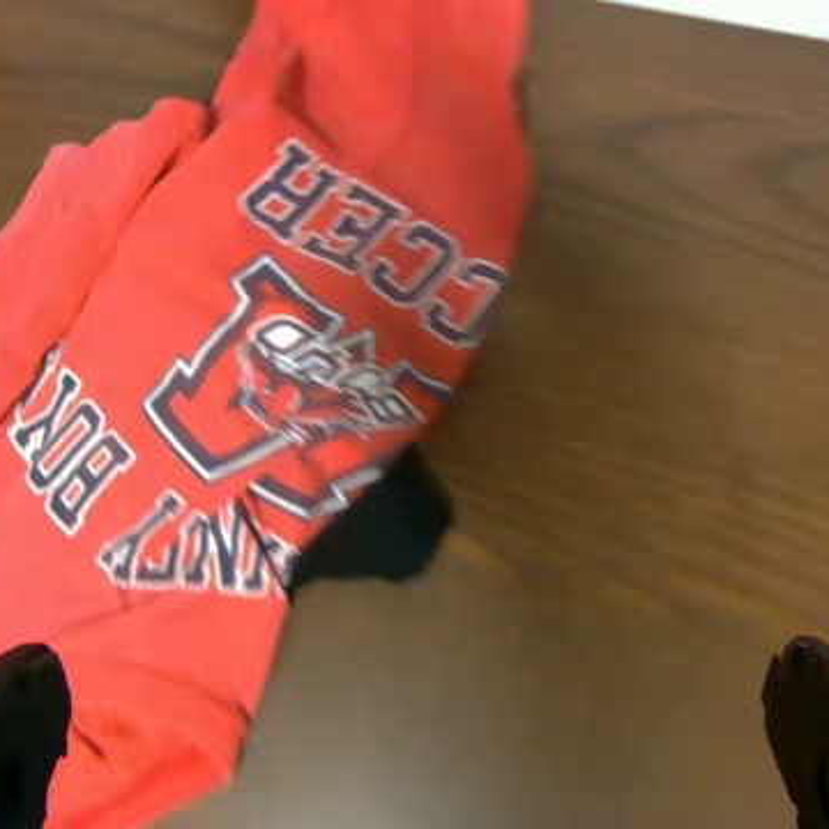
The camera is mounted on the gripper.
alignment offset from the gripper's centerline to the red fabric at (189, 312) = Left: 108 millimeters / down: 39 millimeters
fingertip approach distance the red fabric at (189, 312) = 267 millimeters
